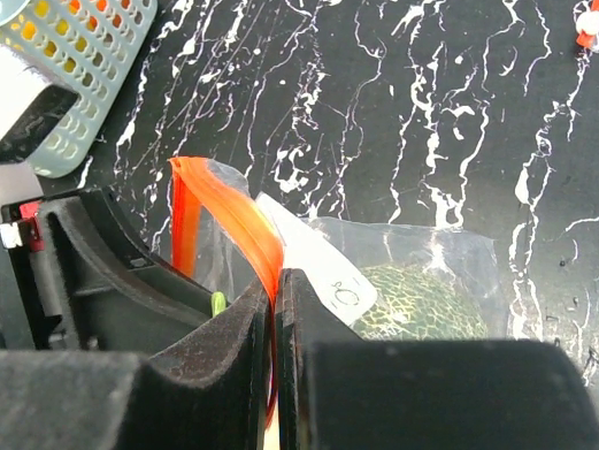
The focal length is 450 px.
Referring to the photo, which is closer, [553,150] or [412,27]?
[553,150]

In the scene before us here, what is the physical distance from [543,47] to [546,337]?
224 millimetres

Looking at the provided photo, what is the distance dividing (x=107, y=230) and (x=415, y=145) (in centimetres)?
24.5

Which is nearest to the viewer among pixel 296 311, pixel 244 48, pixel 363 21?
pixel 296 311

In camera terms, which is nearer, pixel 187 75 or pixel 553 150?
pixel 553 150

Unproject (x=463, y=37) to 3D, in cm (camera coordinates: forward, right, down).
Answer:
(37.7, 13.8, -15.7)

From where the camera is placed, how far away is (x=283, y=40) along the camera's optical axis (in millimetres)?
434

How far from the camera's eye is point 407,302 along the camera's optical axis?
1.074 ft

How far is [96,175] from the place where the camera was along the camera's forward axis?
458 mm

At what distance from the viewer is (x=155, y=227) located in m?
0.417

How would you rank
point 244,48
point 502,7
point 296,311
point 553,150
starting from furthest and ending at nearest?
point 244,48, point 502,7, point 553,150, point 296,311

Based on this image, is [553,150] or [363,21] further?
[363,21]

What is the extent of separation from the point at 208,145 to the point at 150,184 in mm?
69

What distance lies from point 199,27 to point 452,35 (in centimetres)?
25.6

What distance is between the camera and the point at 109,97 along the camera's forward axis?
1.496 ft

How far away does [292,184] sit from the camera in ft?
1.269

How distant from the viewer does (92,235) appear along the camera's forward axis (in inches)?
7.19

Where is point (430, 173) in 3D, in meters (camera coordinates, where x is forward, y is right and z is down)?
(0.352, 0.102, -0.040)

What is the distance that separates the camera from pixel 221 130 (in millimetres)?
425

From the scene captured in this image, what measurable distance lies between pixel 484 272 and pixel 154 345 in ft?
0.759

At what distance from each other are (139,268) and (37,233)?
0.046 metres

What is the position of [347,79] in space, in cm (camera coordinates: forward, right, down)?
(40.0, 4.3, -12.8)

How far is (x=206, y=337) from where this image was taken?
0.092 m
